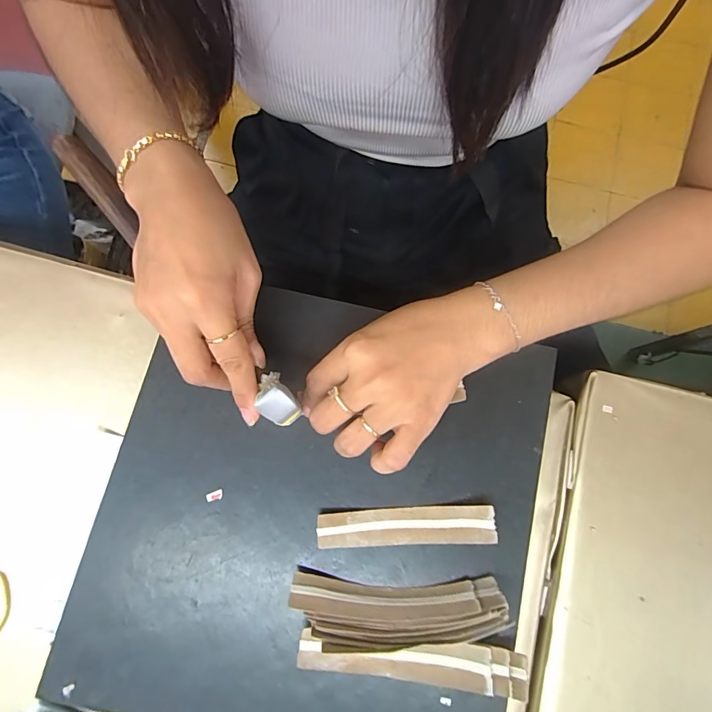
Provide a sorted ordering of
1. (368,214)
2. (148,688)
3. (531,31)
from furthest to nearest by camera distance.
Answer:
(368,214) → (148,688) → (531,31)

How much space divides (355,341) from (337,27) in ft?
0.516

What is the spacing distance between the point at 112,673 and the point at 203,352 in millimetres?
221

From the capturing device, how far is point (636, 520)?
0.993ft

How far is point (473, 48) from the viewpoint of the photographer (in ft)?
0.585

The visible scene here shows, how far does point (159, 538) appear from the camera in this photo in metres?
0.282

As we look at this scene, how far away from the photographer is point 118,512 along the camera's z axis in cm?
28.5

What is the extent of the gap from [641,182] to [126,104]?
52.68 inches

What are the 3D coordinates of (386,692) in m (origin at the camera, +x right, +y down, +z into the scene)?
(0.020, 0.221, 0.264)

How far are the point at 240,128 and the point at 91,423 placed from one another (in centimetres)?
30.5

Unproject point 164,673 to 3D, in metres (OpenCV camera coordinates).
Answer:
(-0.125, 0.207, 0.263)

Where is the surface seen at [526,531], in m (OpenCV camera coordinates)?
(0.122, 0.125, 0.286)

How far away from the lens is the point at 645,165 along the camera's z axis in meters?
1.128

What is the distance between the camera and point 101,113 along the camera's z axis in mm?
258

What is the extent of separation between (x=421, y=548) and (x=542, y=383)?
15.1 cm

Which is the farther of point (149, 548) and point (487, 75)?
point (149, 548)

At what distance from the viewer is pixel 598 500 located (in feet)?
0.997

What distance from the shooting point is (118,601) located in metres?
0.273

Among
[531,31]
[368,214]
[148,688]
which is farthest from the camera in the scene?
[368,214]

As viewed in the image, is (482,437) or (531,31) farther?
(482,437)

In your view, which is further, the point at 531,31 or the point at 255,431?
the point at 255,431

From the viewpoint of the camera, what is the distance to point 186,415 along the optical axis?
29.8cm

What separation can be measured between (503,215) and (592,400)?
196 millimetres
